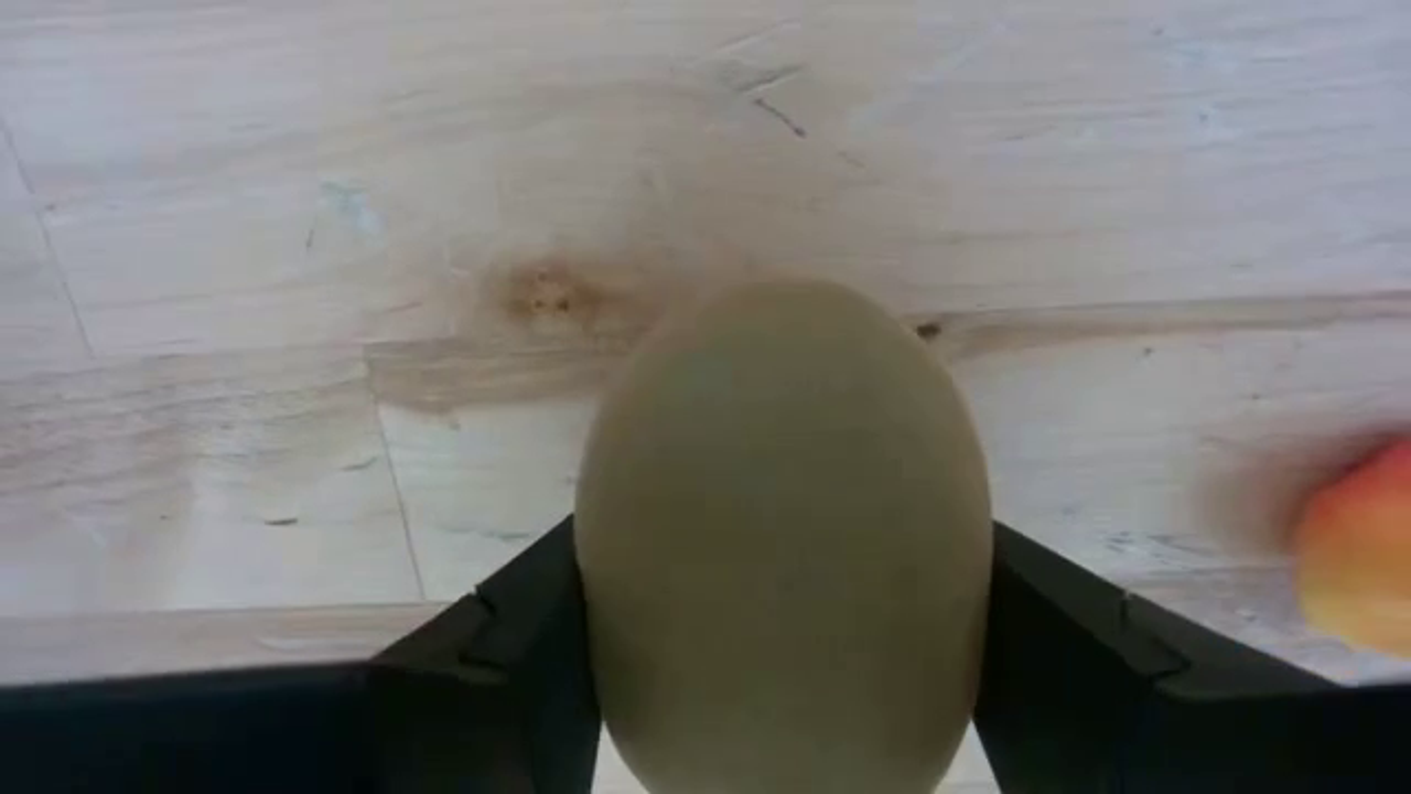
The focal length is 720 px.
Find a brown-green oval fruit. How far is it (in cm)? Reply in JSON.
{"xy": [777, 530], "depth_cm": 6.7}
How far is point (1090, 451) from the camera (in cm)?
11.1
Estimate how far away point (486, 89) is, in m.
0.09
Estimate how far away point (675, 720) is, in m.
0.07
